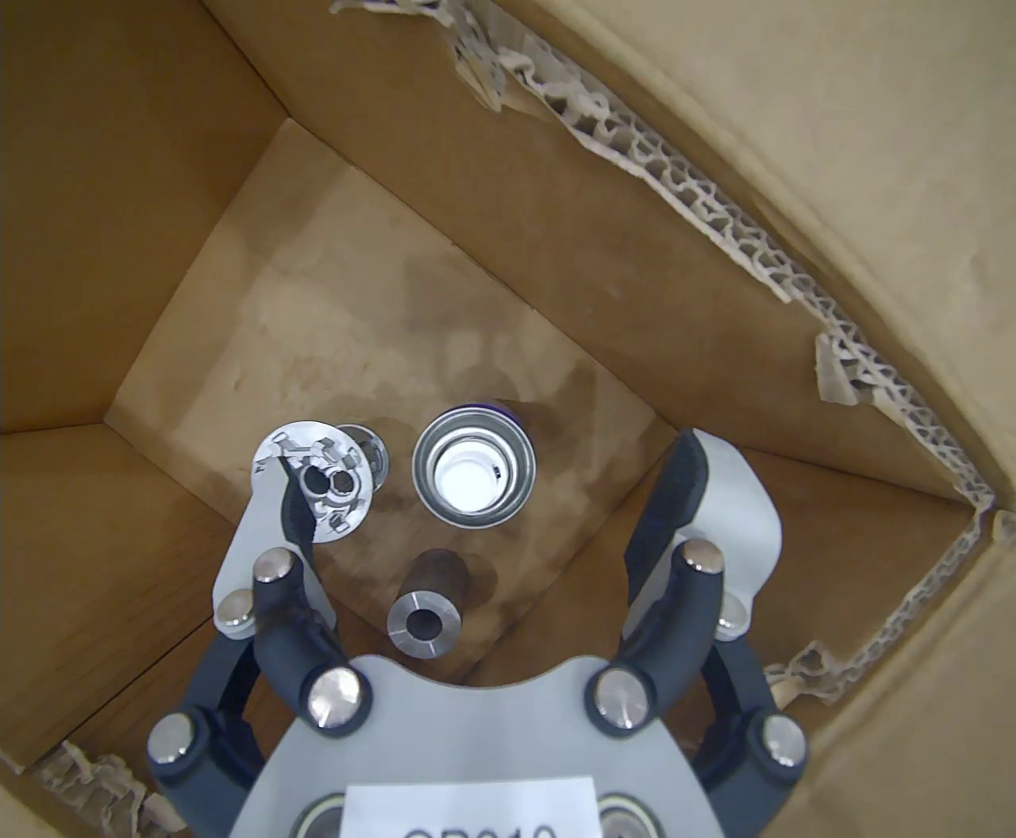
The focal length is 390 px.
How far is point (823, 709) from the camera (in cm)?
8.9
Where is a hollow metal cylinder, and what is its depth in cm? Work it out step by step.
Location: (425, 615)
Edge pixels: (399, 590), (462, 617)
Size in the image = sqrt((462 - 399)^2 + (617 - 590)^2) = 69 px
Actual size: about 3.4 cm
Distance from the camera = focal length * actual size / size in the image = 390 * 3.4 / 69 = 19.2 cm
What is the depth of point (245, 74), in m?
0.168
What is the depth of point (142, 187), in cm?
16.3
